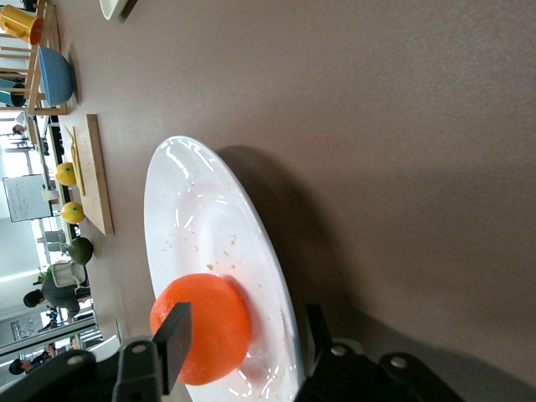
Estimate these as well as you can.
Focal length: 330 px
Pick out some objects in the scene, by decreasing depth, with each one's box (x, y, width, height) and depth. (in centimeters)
1. green avocado: [69, 237, 24, 28]; 99.7 cm
2. yellow lemon: [61, 202, 24, 22]; 96.7 cm
3. yellow lemon: [55, 162, 21, 24]; 90.0 cm
4. wooden dish rack: [0, 0, 68, 116]; 82.0 cm
5. yellow utensil: [64, 126, 21, 70]; 81.4 cm
6. yellow mug: [0, 4, 44, 41]; 79.3 cm
7. blue bowl: [39, 46, 35, 60]; 73.3 cm
8. wooden cutting board: [75, 114, 39, 120]; 69.5 cm
9. white oval plate: [144, 137, 159, 265]; 26.1 cm
10. orange fruit: [150, 274, 101, 111]; 20.5 cm

